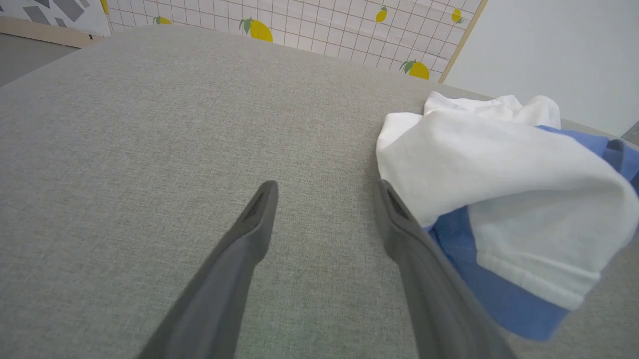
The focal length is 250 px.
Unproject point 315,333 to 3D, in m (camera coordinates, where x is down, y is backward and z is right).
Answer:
(0.089, -0.130, -0.001)

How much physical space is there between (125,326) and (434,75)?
1039 millimetres

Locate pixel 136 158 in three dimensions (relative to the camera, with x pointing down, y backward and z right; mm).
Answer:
(-9, -179, -134)

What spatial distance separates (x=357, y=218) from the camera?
177mm

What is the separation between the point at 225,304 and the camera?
63 millimetres

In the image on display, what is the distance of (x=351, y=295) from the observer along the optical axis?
0.14 meters

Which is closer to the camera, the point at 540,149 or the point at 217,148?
the point at 540,149

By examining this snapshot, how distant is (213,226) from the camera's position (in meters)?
0.15

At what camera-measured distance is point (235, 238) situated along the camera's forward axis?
0.257 feet

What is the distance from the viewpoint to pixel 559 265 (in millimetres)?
95

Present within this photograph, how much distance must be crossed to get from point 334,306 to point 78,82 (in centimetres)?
31.4

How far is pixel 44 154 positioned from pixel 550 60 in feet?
4.85

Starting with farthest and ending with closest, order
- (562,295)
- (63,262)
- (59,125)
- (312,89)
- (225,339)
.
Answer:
(312,89) > (59,125) > (63,262) > (562,295) > (225,339)

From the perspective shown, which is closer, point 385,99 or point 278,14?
point 385,99

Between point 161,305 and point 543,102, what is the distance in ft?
1.36

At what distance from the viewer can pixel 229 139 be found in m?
0.21

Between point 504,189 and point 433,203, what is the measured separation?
0.03 metres

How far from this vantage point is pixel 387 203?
0.09 meters

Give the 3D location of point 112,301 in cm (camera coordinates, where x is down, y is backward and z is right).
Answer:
(6.9, -12.1, -10.6)

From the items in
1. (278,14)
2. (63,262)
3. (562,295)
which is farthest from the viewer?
(278,14)

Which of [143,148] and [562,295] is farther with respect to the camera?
[143,148]

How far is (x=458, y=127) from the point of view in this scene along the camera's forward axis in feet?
0.42

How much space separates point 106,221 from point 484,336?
0.19 metres
